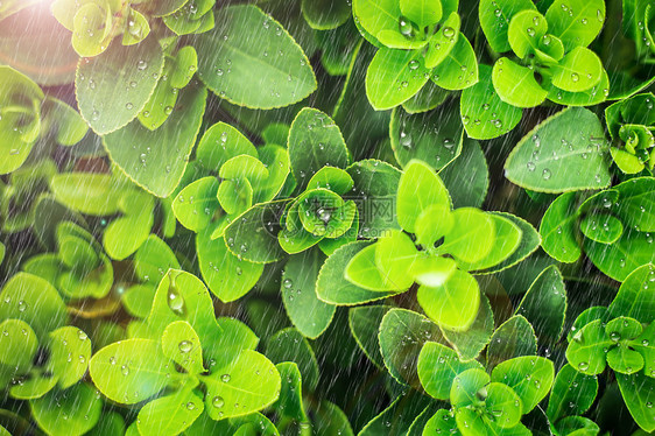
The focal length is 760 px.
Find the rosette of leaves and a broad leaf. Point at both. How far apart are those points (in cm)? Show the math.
Rosette of leaves: at (438, 248), depth ≈ 24.8 cm
Broad leaf: at (247, 49), depth ≈ 26.2 cm
Gap across the image ≈ 9.4 cm
Depth gap = 26.2 - 24.8 = 1.4 cm
Total distance = √(gap across the image² + depth gap²) = √(9.4² + 1.4²) = 9.5 cm
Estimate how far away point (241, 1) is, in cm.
26.7
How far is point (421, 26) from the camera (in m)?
0.249
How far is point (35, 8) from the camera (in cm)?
26.1
